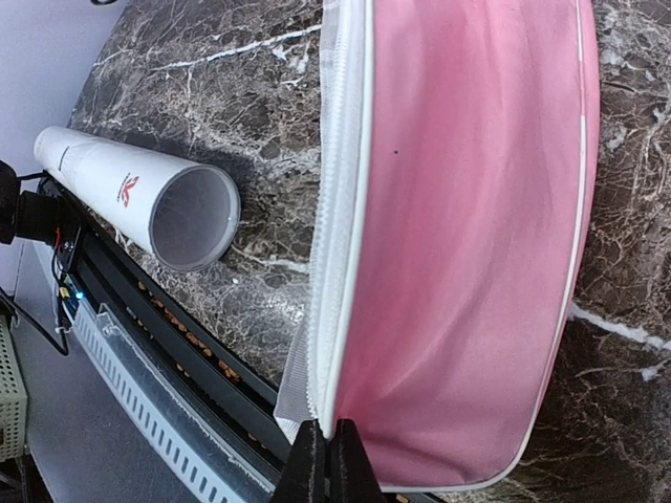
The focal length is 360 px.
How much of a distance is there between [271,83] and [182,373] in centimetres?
22.4

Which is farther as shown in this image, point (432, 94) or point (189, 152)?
point (189, 152)

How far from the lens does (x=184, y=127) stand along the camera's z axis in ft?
0.923

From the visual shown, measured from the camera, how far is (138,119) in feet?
1.076

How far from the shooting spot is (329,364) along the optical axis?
0.259ft

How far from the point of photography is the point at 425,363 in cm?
11.6

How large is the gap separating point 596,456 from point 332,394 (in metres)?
0.139

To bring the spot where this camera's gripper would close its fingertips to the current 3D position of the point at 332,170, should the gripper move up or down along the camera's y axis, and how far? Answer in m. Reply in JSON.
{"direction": "up", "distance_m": 0.071}

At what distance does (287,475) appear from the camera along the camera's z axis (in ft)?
0.215

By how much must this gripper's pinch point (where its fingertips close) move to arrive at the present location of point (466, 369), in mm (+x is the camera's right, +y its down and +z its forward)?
(51, -9, 26)

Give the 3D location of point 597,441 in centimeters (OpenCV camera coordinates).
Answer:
(12.2, 8.5, 11.4)

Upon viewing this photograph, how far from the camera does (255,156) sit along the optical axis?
0.232 meters

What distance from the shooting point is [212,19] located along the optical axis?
0.971 ft

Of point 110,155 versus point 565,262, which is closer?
point 565,262

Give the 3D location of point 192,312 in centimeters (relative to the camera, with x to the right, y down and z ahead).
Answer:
(-9.5, 4.3, 24.2)

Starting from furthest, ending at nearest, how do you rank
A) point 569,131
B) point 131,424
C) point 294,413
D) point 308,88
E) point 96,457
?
point 96,457 → point 131,424 → point 308,88 → point 294,413 → point 569,131

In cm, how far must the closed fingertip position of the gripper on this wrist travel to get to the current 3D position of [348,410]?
1.0

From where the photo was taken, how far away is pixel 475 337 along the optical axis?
4.74 inches

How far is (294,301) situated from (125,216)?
0.114m

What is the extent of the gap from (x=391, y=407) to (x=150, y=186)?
16.5 centimetres

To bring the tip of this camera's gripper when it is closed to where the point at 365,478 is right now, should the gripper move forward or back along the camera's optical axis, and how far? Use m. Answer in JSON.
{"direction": "back", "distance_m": 0.029}

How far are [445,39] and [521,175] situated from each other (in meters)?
0.059

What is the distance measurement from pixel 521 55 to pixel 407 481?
0.179m

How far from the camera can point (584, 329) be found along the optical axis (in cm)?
12.7

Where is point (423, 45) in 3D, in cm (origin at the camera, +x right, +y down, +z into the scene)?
(3.1, -6.7, 10.0)

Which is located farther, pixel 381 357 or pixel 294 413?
pixel 294 413

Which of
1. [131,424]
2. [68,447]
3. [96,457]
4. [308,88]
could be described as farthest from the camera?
[68,447]
